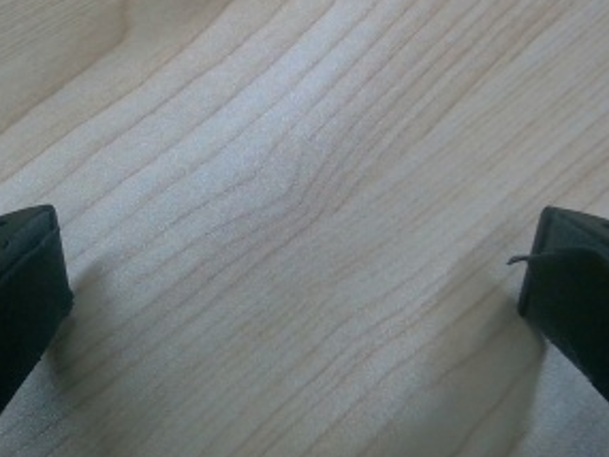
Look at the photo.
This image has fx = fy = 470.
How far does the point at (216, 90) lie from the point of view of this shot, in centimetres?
11.7 cm
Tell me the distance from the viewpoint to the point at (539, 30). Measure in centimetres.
13.1 cm
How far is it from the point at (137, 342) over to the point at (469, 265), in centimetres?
7.3 cm
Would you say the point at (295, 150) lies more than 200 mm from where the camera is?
no
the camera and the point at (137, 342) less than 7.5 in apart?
yes
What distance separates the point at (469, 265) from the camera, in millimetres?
105 mm
